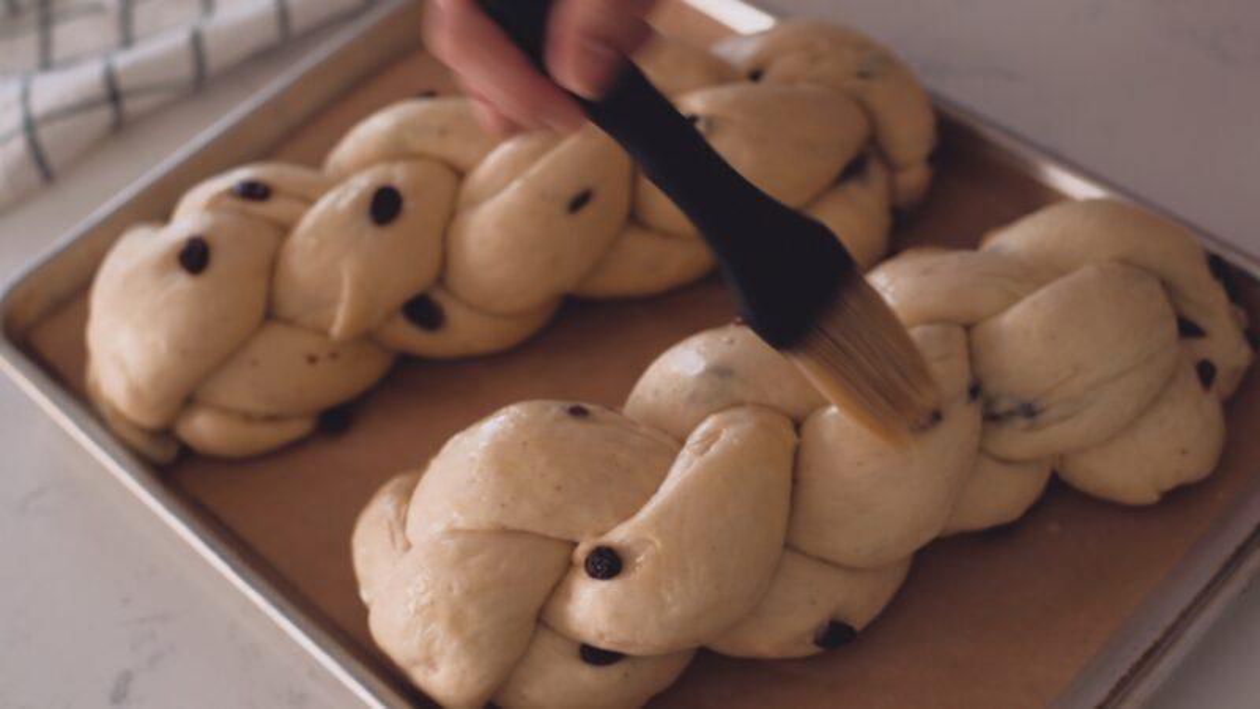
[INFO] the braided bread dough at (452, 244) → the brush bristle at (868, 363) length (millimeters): 177
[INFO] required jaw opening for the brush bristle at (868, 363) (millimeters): 30
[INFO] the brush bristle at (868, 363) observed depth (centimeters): 67.0
